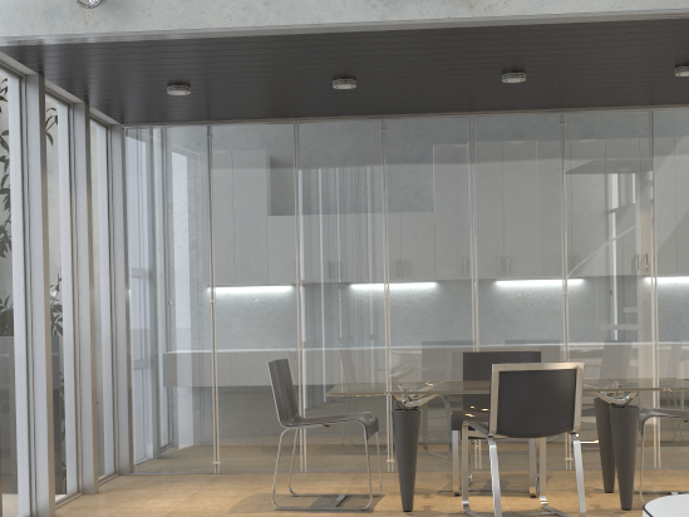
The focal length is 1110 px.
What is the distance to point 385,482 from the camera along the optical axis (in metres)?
7.86

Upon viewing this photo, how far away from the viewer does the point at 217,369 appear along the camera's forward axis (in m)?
8.48

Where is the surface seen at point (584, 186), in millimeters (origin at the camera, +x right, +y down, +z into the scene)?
(1786, -534, 8349)

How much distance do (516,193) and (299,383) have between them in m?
2.18

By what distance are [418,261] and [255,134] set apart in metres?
1.58

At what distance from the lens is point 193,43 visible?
20.0ft

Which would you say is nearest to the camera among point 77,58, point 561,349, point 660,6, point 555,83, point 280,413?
point 660,6

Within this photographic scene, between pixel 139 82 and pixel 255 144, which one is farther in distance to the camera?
pixel 255 144

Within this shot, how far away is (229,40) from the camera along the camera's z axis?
6.06 meters

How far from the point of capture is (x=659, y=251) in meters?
8.33

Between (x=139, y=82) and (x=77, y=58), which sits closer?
(x=77, y=58)

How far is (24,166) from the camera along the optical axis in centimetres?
678

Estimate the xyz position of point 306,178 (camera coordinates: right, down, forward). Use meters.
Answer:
(-0.29, -0.60, 8.54)

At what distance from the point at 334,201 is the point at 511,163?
1.36 m

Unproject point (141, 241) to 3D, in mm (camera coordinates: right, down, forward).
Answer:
(-1571, -129, 8615)

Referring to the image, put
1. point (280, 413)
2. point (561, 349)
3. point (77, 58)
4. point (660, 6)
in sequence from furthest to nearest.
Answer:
point (561, 349), point (280, 413), point (77, 58), point (660, 6)

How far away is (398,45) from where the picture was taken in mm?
6258

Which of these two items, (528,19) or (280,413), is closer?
(528,19)

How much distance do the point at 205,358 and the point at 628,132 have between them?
361cm

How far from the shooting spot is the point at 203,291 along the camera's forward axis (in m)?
8.51

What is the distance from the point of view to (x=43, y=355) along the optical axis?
6731 mm

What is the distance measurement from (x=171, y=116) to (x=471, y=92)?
88.0 inches

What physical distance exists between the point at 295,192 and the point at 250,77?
1689mm
